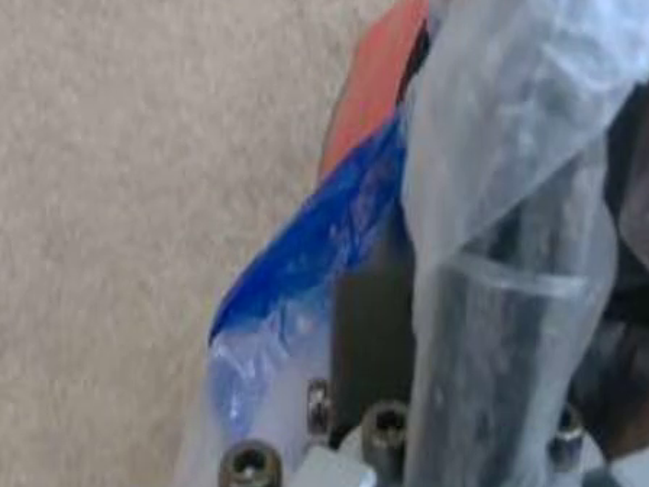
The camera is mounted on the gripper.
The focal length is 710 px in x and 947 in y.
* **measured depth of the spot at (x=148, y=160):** 38 cm.
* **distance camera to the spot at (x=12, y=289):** 36 cm.
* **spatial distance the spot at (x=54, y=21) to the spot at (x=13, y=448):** 17 cm.
